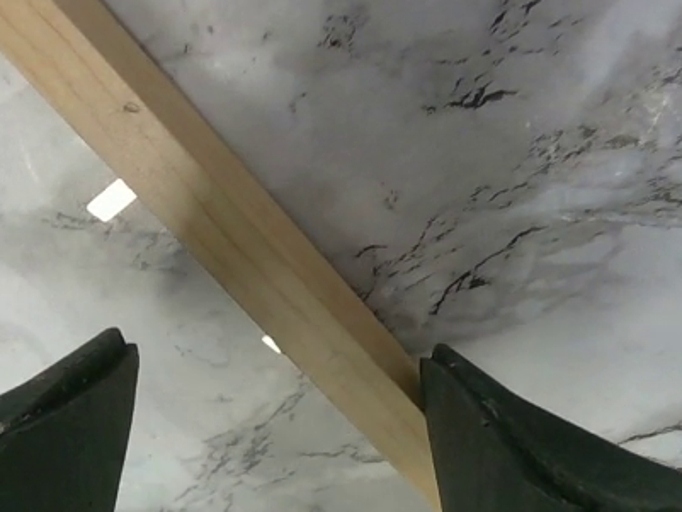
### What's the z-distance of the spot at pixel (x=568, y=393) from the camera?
The depth is 15.8 centimeters.

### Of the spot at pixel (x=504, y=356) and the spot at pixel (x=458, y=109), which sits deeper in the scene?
The spot at pixel (x=504, y=356) is more distant.

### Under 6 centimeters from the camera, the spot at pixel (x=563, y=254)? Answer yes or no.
No.

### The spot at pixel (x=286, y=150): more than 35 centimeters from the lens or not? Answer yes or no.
No.

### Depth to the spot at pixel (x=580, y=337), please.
Approximately 15.1 centimeters.

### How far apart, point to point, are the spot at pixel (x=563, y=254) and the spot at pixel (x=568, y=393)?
About 3.6 centimeters.

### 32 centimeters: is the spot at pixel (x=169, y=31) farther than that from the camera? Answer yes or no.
No.

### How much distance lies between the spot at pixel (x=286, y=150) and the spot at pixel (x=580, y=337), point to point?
Close to 7.7 centimeters.

